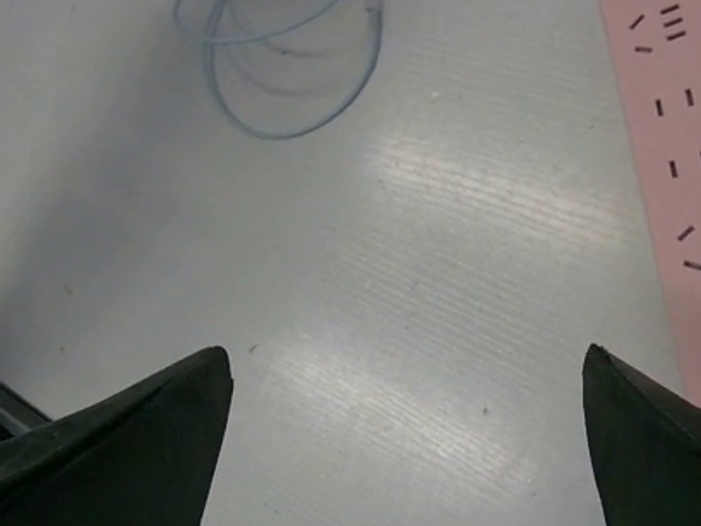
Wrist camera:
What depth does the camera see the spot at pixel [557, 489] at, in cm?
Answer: approx. 30.4 centimetres
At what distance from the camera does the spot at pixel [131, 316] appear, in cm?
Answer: approx. 45.7 centimetres
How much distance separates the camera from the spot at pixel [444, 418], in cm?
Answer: approx. 33.7 centimetres
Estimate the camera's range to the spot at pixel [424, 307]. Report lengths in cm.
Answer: approx. 35.1 centimetres
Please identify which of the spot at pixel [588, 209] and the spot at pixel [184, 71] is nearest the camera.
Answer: the spot at pixel [588, 209]
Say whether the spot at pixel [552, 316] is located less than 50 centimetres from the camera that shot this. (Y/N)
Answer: Y
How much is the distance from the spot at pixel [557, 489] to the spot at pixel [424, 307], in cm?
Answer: approx. 11.1 centimetres
